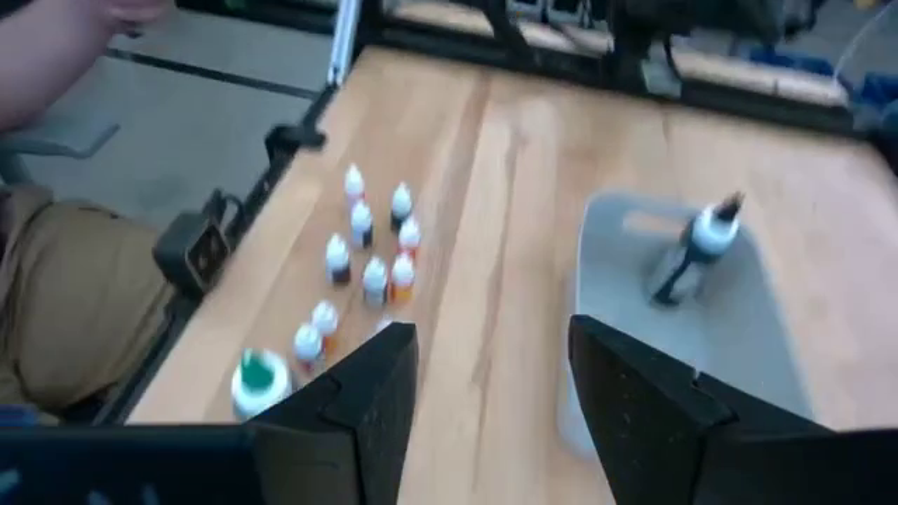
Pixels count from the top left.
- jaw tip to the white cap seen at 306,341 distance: 22.6 cm
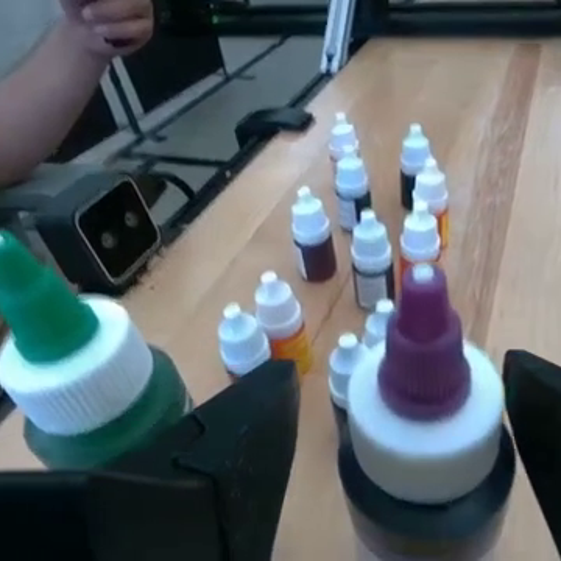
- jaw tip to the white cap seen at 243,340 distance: 8.6 cm
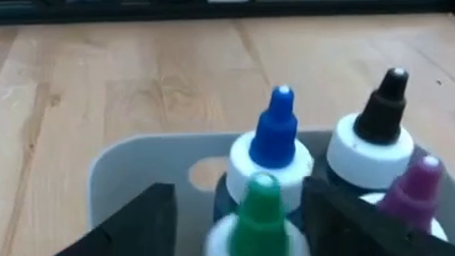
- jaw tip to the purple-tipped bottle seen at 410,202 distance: 4.3 cm
